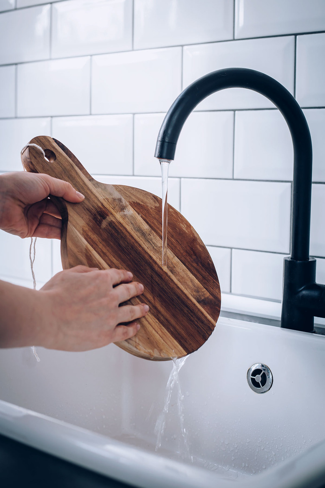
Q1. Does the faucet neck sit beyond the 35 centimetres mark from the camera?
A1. Yes.

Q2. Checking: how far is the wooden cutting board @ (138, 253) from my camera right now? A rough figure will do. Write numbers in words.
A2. Seventy-seven centimetres.

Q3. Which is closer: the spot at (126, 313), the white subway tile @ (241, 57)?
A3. The spot at (126, 313).

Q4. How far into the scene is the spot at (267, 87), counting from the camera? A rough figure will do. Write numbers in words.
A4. Seventy-two centimetres.

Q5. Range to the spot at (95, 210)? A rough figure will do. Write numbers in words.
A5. Seventy-seven centimetres.

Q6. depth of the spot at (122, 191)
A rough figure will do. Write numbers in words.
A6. Eighty centimetres.

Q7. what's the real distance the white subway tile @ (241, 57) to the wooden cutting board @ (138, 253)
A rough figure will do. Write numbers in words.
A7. Thirty-five centimetres.

